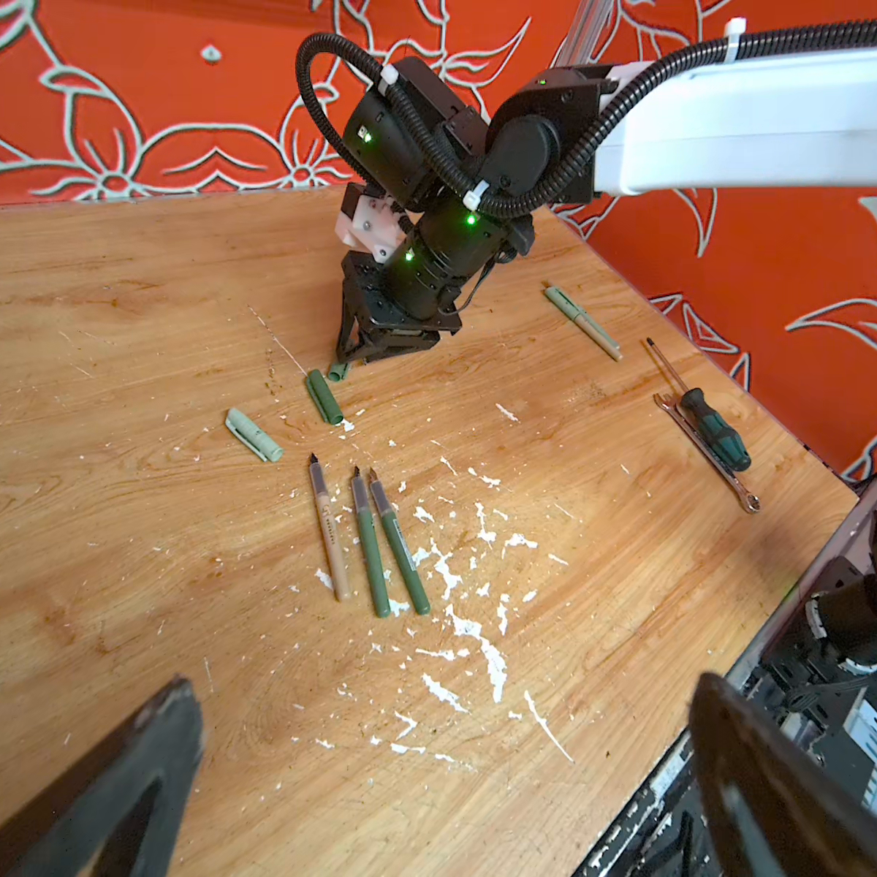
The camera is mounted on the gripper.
Shifting the gripper to the camera's left: is that moving closer to the pale cap @ (254, 433)?
Yes.

Going by the picture, should the pale cap @ (254, 433) be shifted left or right to make it less off-centre?
Right.

